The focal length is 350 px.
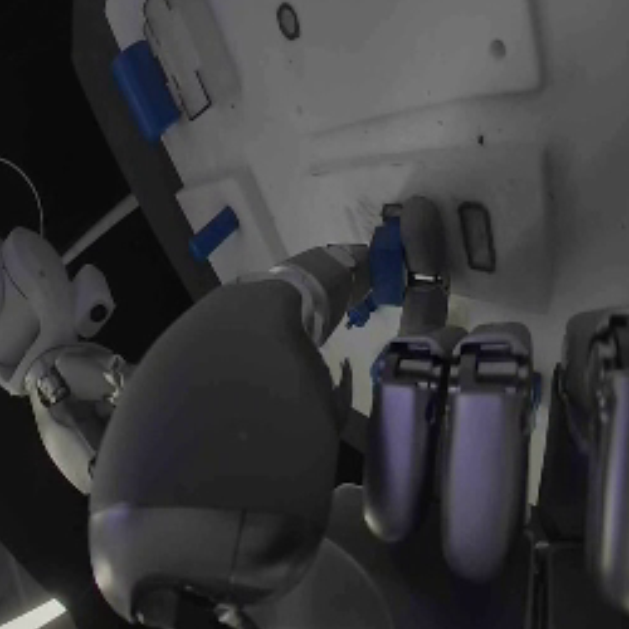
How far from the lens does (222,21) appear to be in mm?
155

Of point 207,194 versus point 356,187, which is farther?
point 207,194

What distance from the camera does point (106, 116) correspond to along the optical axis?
0.454 meters

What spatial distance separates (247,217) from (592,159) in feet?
0.677

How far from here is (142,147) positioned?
40.3 cm

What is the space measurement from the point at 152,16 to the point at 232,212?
121 millimetres

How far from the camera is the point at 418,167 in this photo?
0.382 ft

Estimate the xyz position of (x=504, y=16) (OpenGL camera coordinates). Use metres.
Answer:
(0.048, 0.062, -0.066)

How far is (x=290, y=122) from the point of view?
165 millimetres

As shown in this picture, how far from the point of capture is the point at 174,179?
1.258ft

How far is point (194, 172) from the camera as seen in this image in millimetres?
292

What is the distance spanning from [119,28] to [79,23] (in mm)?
200

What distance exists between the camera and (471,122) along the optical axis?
0.099m

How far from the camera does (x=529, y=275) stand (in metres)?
0.106

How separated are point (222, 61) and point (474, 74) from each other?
0.140 m

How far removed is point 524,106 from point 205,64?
0.157 meters

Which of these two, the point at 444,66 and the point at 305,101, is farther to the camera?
the point at 305,101

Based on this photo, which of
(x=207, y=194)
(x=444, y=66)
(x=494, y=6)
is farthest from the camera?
(x=207, y=194)

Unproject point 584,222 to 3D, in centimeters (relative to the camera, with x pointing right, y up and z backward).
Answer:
(8.7, 2.3, -8.7)

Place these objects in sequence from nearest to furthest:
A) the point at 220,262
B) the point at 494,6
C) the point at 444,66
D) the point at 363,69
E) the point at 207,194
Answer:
the point at 494,6 < the point at 444,66 < the point at 363,69 < the point at 207,194 < the point at 220,262

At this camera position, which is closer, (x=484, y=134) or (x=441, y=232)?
(x=484, y=134)

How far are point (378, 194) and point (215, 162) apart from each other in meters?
0.164

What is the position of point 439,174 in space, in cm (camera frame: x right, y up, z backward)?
(4.3, 4.0, -11.2)
